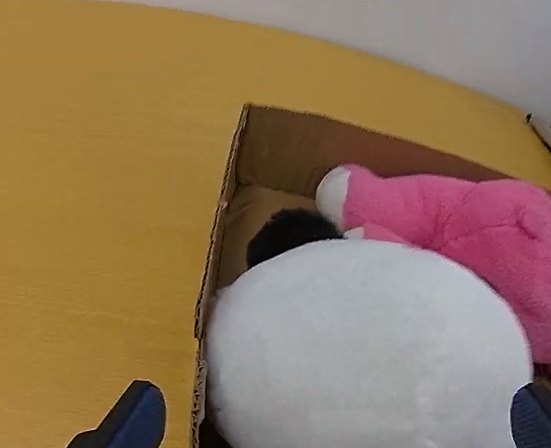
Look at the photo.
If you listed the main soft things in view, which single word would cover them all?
Plushies
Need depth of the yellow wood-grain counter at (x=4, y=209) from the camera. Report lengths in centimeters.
31.2
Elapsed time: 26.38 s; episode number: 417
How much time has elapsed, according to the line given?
The elapsed time is 26.38 s.
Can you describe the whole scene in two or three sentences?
An open cardboard box sits on a yellow surface, holding a pink plush toy and a large, rounded white plush with a black fuzzy part beside it. Two dark blue gripper tips show at the lower left and right edges of the photo. A pale, whitish area is visible beyond the yellow surface at the top.
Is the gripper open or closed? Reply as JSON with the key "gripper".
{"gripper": "open"}
